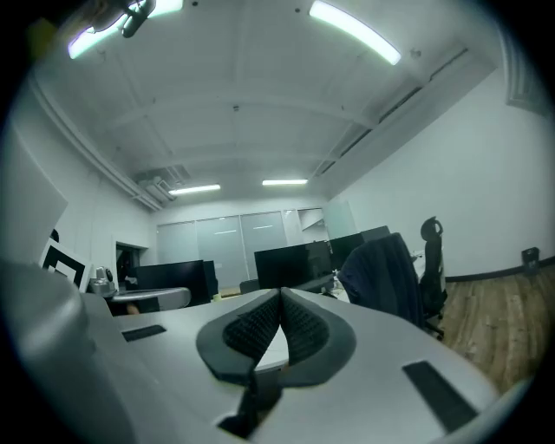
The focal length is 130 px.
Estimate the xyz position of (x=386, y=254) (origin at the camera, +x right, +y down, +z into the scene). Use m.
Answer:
(0.365, 0.108, 0.375)

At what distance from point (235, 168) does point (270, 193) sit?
131.1 centimetres

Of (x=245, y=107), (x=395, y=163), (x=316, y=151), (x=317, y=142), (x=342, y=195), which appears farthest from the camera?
(x=342, y=195)

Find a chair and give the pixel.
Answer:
(431, 260)

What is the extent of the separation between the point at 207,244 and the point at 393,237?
12.211ft

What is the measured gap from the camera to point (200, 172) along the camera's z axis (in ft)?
10.643

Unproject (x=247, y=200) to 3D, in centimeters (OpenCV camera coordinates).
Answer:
(-96.9, -67.3, 389.1)

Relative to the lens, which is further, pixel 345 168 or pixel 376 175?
pixel 345 168

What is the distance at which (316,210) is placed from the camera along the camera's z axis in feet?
15.033

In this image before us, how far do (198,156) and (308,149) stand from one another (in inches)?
113.97

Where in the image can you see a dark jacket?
(387, 277)

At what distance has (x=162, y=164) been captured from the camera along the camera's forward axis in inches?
94.58

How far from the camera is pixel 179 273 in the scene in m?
0.769

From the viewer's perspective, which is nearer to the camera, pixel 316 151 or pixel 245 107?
pixel 245 107

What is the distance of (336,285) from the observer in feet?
3.691

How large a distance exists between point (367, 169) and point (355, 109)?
59.00 inches

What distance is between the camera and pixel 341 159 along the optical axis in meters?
3.810

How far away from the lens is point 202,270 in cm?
81.0

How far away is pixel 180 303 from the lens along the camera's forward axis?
12.2 centimetres
